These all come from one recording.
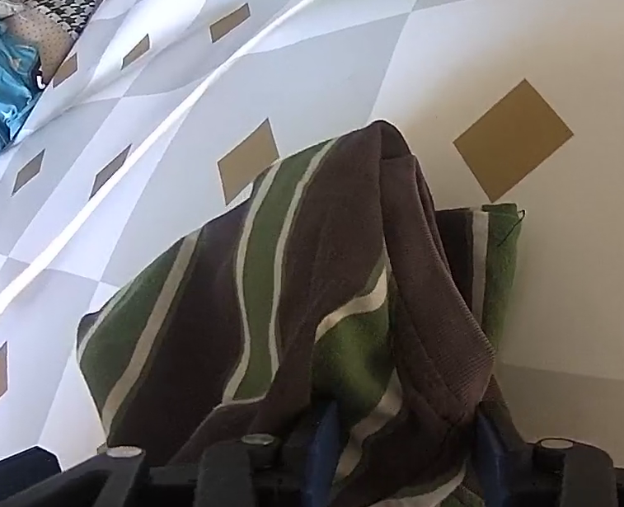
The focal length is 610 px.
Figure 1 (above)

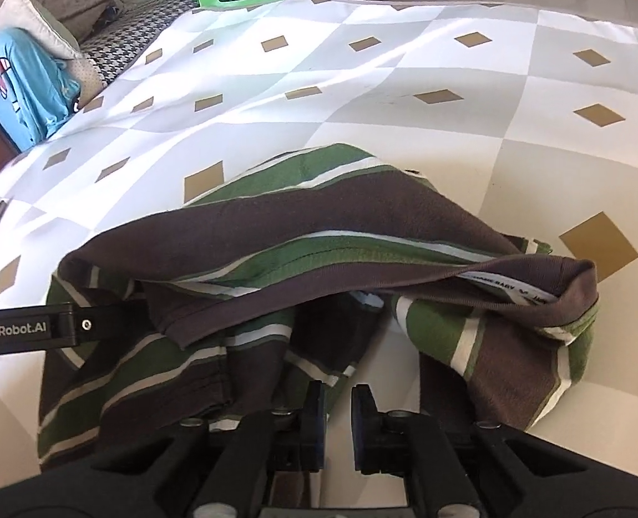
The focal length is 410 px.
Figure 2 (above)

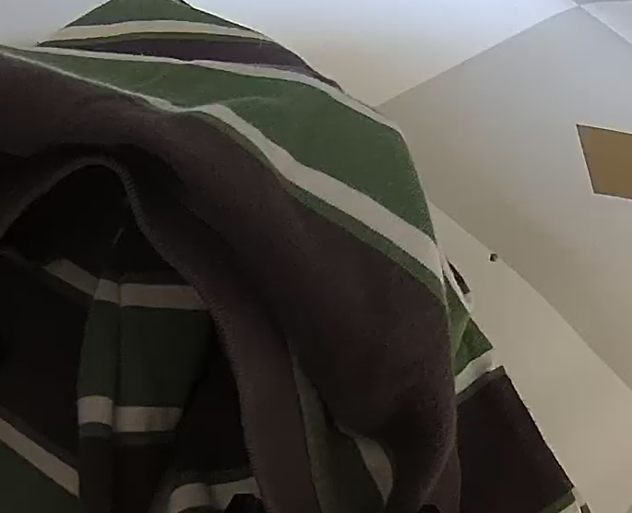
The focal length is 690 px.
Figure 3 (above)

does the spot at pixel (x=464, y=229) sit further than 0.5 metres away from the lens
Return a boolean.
False

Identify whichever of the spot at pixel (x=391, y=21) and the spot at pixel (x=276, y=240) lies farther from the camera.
The spot at pixel (x=391, y=21)

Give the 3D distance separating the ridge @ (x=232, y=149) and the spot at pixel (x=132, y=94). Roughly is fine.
0.03 metres

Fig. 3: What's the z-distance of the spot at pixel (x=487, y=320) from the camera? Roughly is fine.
0.22 metres

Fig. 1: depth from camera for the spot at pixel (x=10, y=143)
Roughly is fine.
0.76 metres

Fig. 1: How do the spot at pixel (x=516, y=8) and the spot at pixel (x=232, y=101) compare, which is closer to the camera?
The spot at pixel (x=516, y=8)

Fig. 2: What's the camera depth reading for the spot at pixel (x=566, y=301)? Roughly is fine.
0.15 metres

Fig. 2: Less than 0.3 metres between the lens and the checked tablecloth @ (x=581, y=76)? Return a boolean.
False

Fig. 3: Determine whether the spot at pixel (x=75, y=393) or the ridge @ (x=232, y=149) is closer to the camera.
The ridge @ (x=232, y=149)

